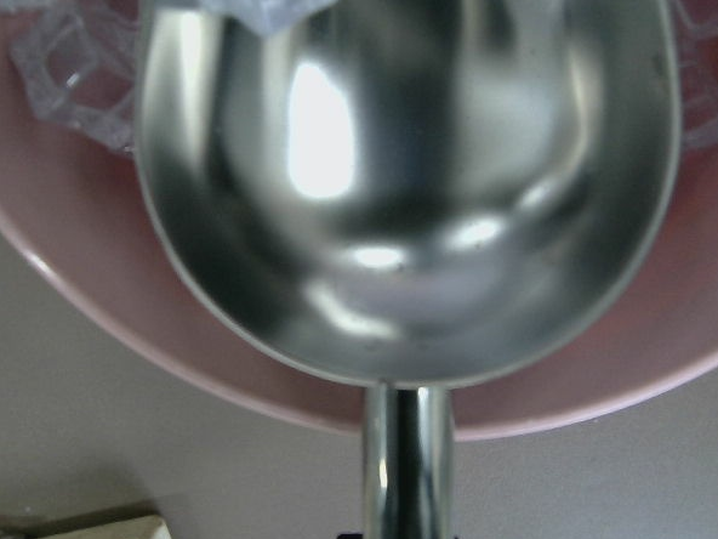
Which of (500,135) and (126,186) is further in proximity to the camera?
(126,186)

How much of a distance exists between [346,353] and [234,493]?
0.151m

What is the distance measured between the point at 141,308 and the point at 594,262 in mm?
99

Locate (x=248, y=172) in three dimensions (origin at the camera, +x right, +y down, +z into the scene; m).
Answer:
(-0.023, -0.020, 0.115)

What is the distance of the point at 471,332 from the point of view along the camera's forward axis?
110mm

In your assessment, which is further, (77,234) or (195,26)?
(77,234)

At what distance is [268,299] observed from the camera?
111 mm

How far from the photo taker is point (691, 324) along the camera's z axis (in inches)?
4.97

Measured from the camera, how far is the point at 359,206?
11.5 cm

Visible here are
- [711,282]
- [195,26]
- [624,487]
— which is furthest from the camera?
[624,487]

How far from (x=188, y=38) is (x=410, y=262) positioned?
0.062m

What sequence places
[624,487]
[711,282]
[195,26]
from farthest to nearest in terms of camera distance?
[624,487] > [711,282] > [195,26]

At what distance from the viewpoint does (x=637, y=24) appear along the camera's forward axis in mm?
110

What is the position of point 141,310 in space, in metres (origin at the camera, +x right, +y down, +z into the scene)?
(-0.050, 0.009, 0.129)

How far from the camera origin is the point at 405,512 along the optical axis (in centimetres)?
10.4

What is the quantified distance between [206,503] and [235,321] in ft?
0.506

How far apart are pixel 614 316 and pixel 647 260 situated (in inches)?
0.77

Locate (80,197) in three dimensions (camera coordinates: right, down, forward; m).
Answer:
(-0.068, -0.018, 0.136)

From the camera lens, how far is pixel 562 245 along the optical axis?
0.113 meters

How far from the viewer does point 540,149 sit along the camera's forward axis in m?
0.115

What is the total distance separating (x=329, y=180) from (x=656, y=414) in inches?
6.73

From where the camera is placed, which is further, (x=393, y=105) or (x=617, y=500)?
(x=617, y=500)

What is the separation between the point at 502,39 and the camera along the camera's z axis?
0.117m
